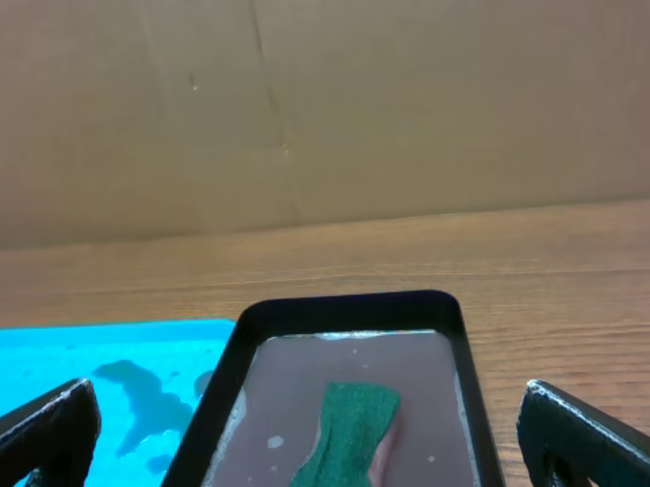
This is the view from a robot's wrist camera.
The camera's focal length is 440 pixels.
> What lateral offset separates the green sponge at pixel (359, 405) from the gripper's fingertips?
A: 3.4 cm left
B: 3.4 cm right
B
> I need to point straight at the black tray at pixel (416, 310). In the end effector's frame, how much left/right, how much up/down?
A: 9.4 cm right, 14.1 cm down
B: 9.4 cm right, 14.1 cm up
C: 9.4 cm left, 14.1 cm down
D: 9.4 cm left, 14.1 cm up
A
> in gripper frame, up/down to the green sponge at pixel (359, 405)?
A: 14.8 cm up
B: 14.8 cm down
B
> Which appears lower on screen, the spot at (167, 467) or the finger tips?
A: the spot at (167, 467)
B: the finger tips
A
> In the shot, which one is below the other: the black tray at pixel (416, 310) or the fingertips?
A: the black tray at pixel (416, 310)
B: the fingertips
B
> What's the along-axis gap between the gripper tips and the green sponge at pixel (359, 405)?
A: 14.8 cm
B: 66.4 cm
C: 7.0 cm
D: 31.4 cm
A
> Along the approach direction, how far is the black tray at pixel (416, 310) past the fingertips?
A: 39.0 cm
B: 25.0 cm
B
